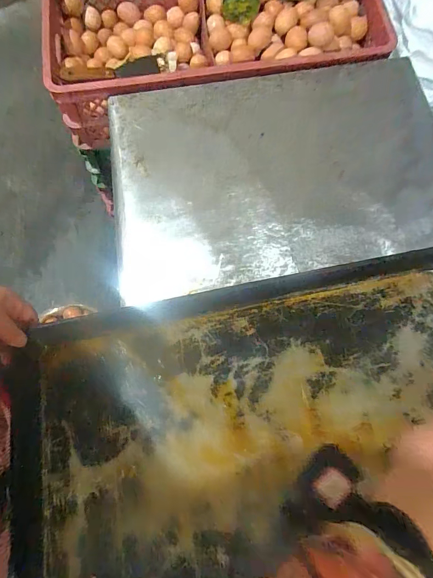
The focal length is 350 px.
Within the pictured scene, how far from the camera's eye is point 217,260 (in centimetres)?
52.0

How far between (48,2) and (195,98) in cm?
42.2

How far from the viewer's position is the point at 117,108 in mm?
567

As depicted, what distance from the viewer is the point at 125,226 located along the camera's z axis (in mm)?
511

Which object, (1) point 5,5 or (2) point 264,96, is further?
(1) point 5,5

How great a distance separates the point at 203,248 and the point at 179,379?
190 millimetres

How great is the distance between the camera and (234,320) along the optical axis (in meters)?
0.494

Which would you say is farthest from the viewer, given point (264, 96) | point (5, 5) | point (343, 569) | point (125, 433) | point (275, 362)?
point (5, 5)

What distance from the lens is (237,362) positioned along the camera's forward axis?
47.7 cm

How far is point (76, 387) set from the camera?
0.441 meters

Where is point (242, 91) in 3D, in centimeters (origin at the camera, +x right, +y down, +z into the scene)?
(4.1, -35.0, 60.3)

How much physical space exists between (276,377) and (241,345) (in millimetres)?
59

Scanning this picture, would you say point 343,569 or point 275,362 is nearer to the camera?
point 343,569

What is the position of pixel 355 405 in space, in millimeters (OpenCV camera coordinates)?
(165, 140, 468)

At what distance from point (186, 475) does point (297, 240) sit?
1.141 ft

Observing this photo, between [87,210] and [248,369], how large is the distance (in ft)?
4.083

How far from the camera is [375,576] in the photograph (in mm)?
252

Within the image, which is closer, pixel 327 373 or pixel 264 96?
pixel 327 373

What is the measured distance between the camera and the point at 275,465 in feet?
1.430

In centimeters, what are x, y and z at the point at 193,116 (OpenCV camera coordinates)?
(-4.2, -29.5, 57.4)

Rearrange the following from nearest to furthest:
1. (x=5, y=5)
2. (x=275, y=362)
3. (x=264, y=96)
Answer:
1. (x=275, y=362)
2. (x=264, y=96)
3. (x=5, y=5)

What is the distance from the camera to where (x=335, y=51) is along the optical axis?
0.667m

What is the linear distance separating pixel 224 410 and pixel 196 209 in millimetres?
290
